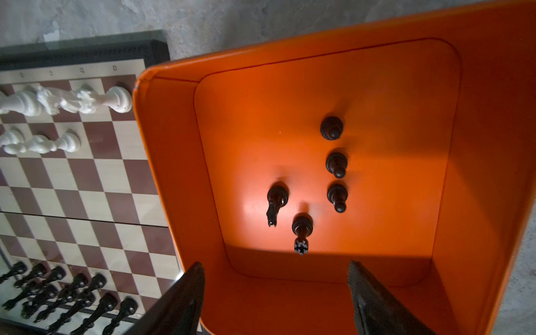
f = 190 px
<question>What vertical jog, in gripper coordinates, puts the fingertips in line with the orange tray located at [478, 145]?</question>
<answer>0.050 m up</answer>
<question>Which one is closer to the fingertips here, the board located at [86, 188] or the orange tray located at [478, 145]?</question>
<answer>closer: the orange tray</answer>
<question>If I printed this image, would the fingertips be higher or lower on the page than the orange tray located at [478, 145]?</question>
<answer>lower</answer>
